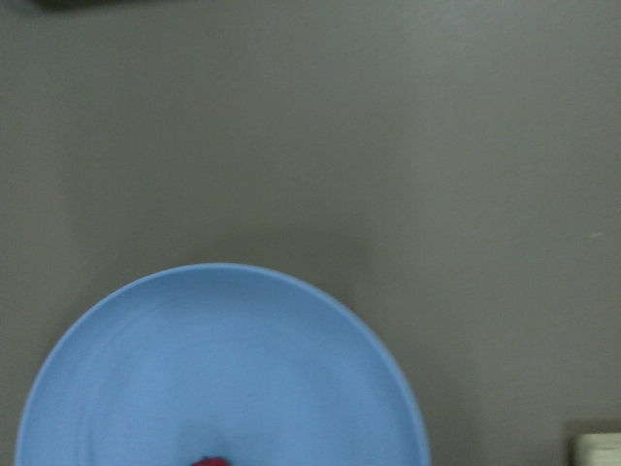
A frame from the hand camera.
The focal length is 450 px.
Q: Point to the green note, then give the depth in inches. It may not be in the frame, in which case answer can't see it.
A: can't see it
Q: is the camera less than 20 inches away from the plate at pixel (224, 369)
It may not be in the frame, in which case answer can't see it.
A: Yes.
